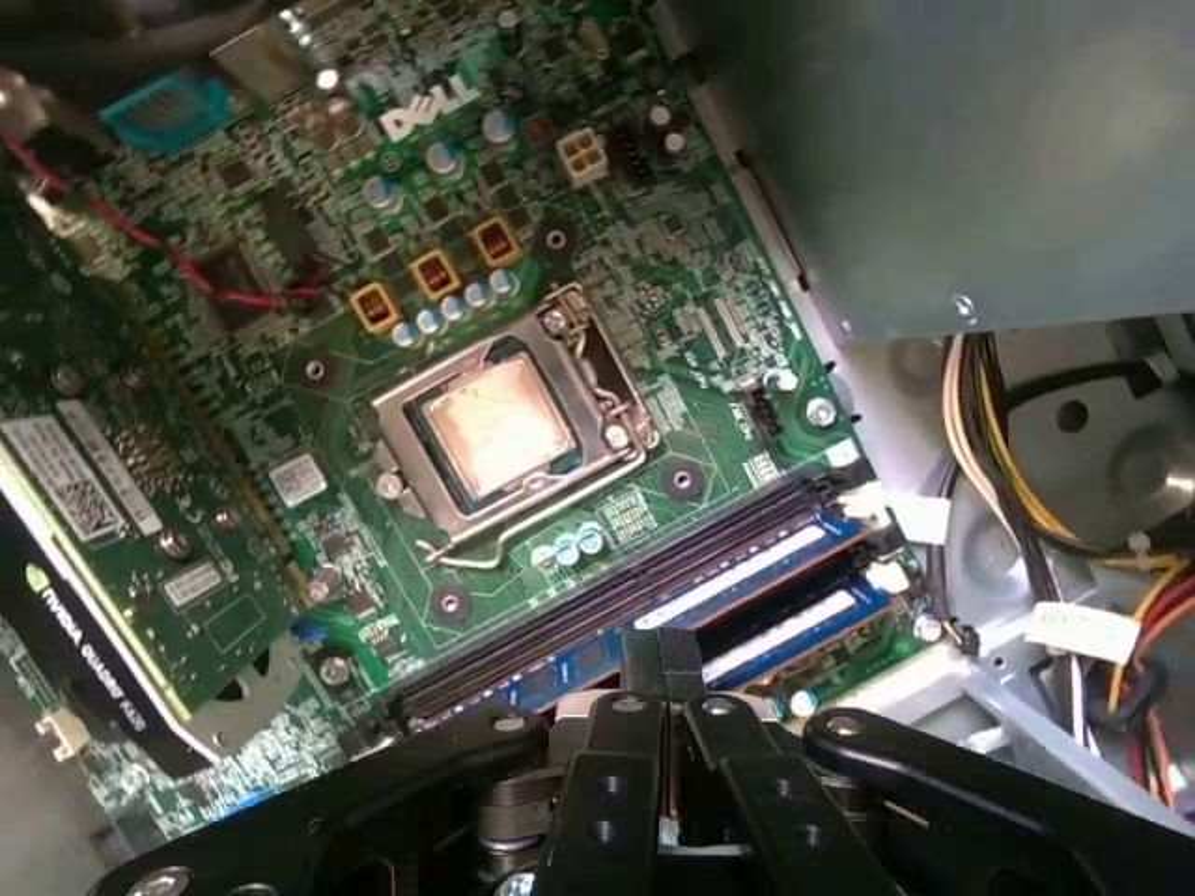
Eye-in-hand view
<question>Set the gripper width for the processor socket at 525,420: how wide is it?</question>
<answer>0.067 meters</answer>
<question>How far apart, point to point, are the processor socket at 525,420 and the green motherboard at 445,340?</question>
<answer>0.031 meters</answer>
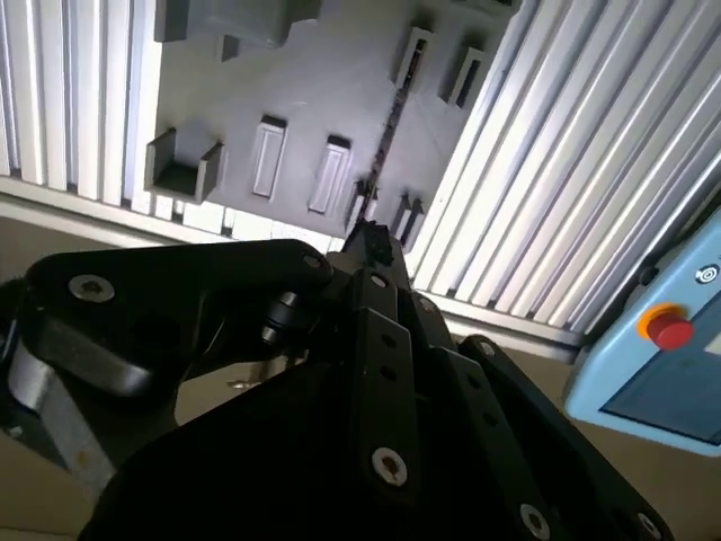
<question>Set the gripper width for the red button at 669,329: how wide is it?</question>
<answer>0.027 meters</answer>
